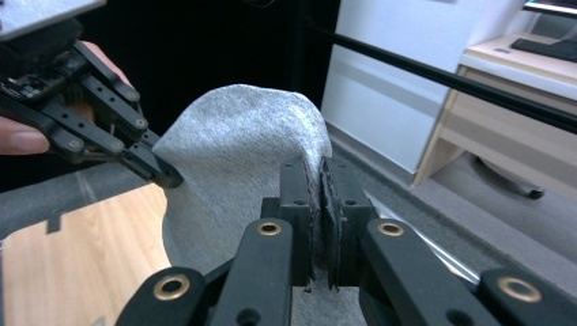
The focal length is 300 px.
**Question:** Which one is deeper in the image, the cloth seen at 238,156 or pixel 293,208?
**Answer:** the cloth seen at 238,156

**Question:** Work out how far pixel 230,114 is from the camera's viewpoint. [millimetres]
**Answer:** 150 mm

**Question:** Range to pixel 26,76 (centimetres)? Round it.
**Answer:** 17 cm

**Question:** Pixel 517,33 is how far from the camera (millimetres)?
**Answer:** 1425 mm

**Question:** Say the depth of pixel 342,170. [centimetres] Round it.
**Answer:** 10 cm

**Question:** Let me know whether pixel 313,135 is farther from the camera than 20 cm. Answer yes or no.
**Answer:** no

